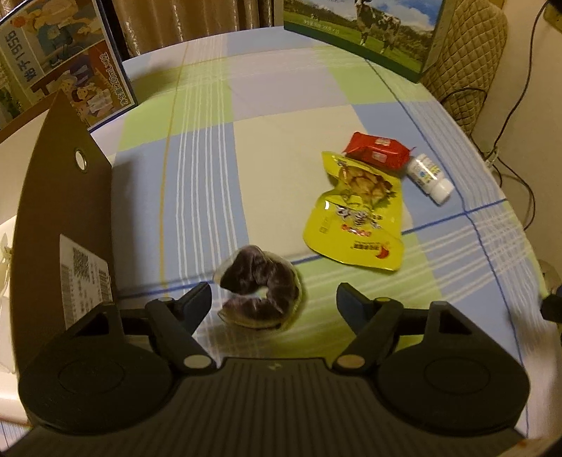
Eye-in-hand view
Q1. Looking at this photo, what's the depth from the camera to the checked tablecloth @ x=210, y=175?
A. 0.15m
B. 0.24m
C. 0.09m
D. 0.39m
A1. B.

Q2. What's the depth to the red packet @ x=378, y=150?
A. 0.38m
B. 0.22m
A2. B.

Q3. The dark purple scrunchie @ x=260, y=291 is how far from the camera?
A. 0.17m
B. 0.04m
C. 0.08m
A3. A.

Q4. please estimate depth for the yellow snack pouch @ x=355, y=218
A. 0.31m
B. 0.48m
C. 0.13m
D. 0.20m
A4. D.

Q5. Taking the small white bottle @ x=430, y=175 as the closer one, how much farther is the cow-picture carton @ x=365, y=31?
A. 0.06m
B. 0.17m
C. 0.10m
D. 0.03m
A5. C.

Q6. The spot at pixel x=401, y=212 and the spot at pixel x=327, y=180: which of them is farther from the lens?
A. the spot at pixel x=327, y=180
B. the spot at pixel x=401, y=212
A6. A.

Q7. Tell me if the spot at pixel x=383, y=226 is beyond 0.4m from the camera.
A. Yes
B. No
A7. B.

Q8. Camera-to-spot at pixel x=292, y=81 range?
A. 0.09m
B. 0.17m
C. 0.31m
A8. C.

